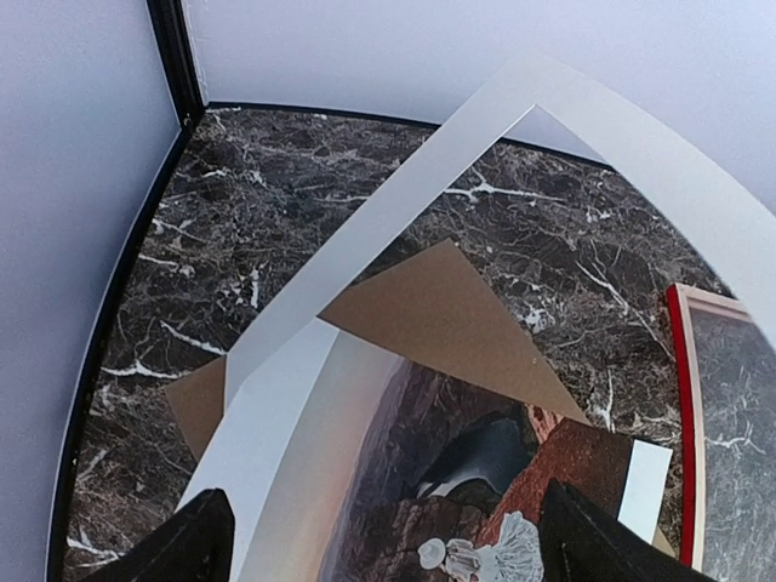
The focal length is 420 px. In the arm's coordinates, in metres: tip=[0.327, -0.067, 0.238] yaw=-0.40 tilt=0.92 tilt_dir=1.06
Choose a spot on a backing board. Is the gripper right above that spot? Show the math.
Backing board: at (437, 303)
Going straight down, the gripper lands at: (346, 501)
Offset right in the picture ≈ 0.079 m
Offset up in the picture ≈ 0.171 m
Picture right, in the arm's axes = (cos(yaw), sin(yaw)) = (cos(-0.40), sin(-0.40)) = (0.921, -0.389)
Picture up, in the arm's axes = (-sin(yaw), cos(yaw)) = (0.389, 0.921)
Move = offset right × picture right + offset up × picture up = 0.079 × (0.921, -0.389) + 0.171 × (0.389, 0.921) = (0.139, 0.127) m
Target = tip + move = (0.327, -0.067) + (0.139, 0.127) = (0.466, 0.060) m
Distance to move = √(0.139² + 0.127²) = 0.188 m
Lined up (within 0.02 m)? 0.188 ≥ 0.02, so no
